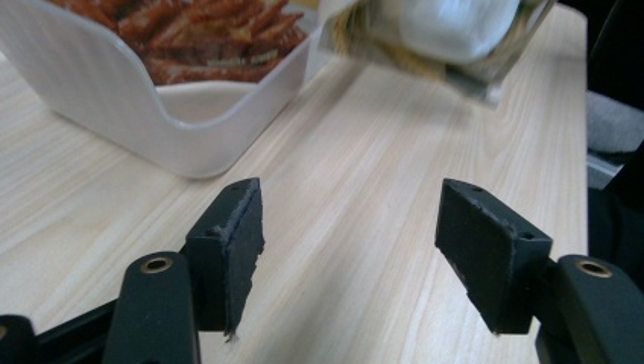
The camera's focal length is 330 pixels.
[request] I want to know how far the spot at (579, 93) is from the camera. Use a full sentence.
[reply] The depth of the spot at (579, 93) is 30.5 cm.
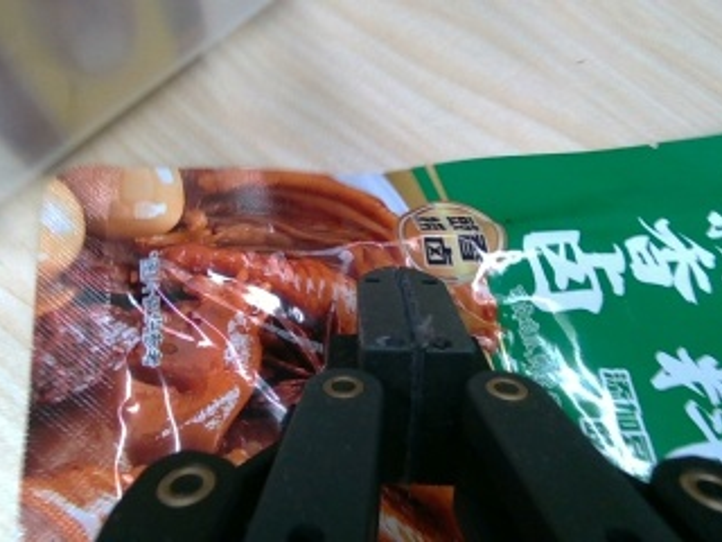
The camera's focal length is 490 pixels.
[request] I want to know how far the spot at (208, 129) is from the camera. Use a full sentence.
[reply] The depth of the spot at (208, 129) is 13.3 cm.
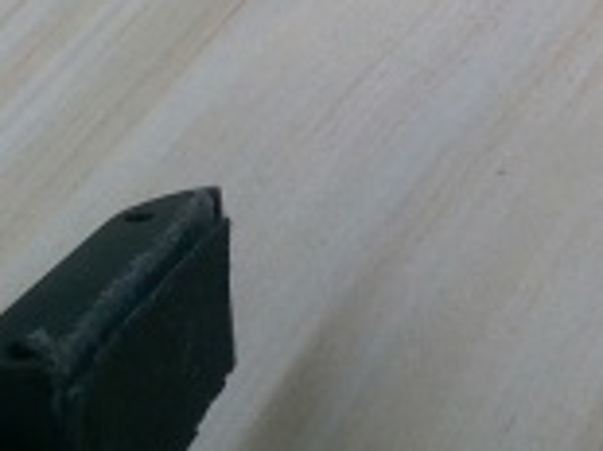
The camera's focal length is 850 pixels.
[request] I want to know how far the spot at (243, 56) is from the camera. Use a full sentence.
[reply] The depth of the spot at (243, 56) is 14.4 cm.
